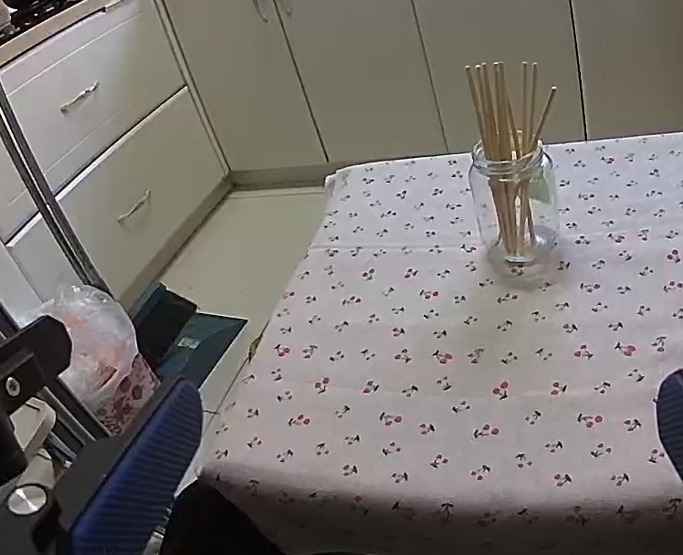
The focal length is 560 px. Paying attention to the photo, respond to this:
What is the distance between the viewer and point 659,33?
100.6cm

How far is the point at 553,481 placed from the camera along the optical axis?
356mm

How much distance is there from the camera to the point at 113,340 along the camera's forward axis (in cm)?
91.5

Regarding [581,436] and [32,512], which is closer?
[32,512]

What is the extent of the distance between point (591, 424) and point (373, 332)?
0.23 meters

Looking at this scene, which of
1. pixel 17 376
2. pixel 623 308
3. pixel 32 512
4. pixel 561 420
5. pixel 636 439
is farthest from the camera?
pixel 623 308

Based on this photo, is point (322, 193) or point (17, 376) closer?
point (17, 376)

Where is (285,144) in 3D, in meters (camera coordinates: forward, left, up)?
(1.664, 0.175, 0.396)

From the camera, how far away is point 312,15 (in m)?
1.34

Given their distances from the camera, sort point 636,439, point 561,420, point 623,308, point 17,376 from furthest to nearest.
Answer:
point 623,308, point 561,420, point 636,439, point 17,376

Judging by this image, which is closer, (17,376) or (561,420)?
(17,376)

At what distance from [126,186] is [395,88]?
0.77 m

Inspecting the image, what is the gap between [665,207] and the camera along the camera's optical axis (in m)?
0.53

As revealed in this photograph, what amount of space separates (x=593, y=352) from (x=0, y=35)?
1661mm

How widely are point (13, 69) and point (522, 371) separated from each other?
1.23 meters

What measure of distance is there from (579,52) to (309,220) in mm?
850

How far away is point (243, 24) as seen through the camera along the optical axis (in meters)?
1.42

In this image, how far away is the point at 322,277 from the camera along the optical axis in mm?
629

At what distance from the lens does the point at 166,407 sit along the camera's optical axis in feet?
0.36

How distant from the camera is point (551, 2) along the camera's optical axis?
3.560 ft

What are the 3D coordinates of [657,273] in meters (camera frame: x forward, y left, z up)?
(0.470, -0.296, -0.001)

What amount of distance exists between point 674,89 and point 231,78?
3.967 ft

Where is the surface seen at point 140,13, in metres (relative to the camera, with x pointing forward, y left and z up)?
(1.402, 0.599, 0.724)
